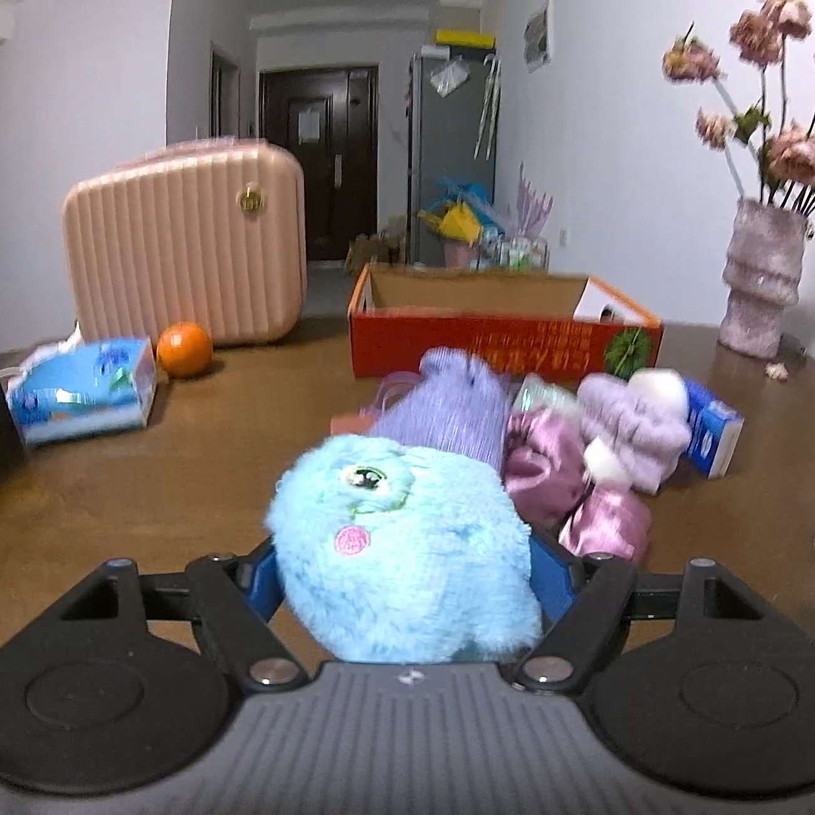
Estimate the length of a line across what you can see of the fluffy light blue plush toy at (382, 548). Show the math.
Actual size ≈ 6.9 cm
Edge pixels: (274, 551), (529, 544)
Apparent size = √((529 − 274)² + (551 − 544)²) = 255 px
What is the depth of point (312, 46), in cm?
342.9
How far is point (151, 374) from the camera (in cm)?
42.7
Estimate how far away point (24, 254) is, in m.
2.137
